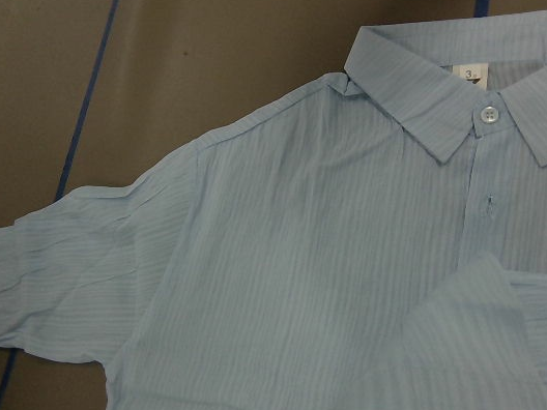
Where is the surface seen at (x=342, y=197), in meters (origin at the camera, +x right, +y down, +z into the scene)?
(0.055, -0.006, 0.381)

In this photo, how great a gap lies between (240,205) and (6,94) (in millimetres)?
382

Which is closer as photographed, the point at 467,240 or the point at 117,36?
the point at 467,240

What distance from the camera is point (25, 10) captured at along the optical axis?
634 millimetres

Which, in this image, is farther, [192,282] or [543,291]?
[192,282]

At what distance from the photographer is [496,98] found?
1.148 feet

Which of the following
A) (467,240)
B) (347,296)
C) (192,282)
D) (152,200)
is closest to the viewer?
(467,240)

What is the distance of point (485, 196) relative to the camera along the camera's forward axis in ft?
1.104

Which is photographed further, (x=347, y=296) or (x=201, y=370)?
(x=201, y=370)

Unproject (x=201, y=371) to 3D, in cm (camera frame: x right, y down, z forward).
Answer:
(-5.9, 13.5, 38.7)

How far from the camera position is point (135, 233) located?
455 mm

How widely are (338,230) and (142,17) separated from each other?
34.2cm

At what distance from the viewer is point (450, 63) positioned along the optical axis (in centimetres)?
37.4

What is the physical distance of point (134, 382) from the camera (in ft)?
1.347

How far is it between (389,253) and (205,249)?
159mm

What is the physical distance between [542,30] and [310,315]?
0.885 ft

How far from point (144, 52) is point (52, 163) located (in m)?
0.159

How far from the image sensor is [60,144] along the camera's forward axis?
535 millimetres

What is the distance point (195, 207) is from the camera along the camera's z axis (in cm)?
43.6

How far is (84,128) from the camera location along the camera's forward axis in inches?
20.69

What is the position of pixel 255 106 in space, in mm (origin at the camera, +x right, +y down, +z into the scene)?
(-17, -90, 440)

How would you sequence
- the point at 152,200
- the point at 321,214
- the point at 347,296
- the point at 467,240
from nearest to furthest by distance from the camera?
the point at 467,240
the point at 347,296
the point at 321,214
the point at 152,200

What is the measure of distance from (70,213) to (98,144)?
0.079 m
